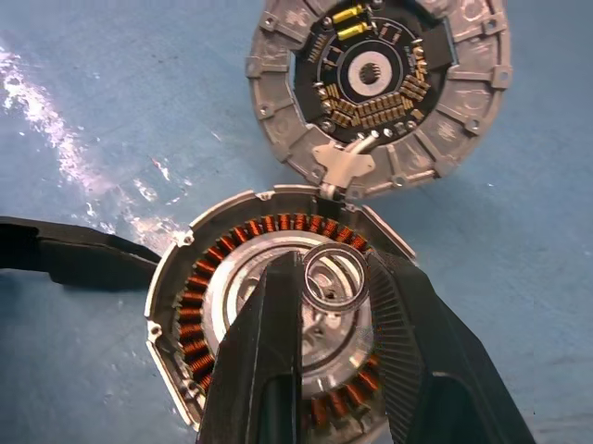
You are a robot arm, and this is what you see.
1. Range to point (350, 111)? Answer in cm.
14.3
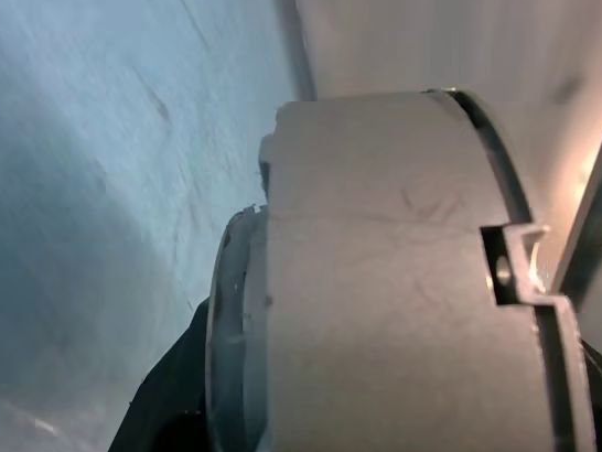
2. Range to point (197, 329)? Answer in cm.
7.8
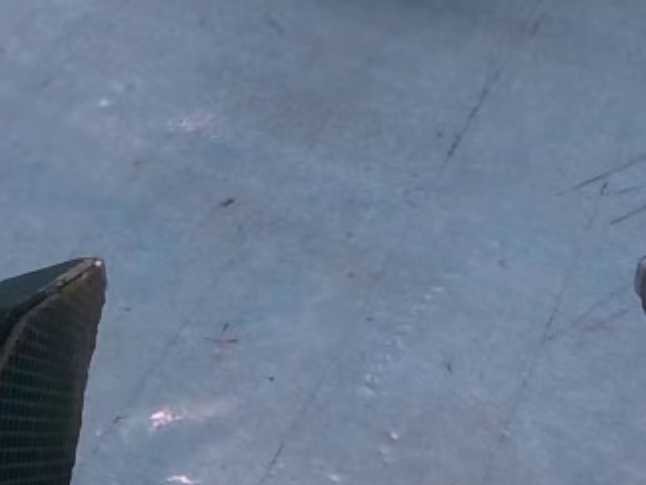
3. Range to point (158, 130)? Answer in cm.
21.0
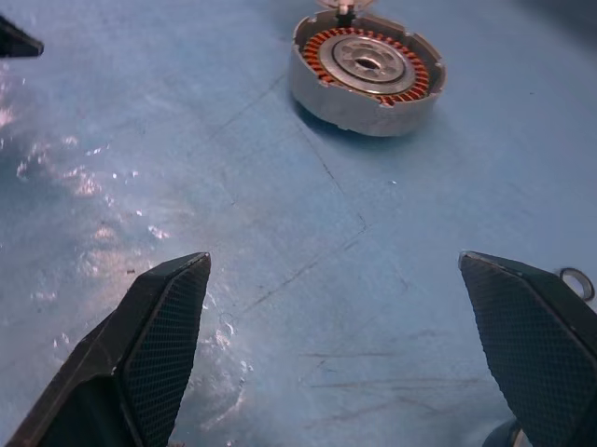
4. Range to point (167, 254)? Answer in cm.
16.6
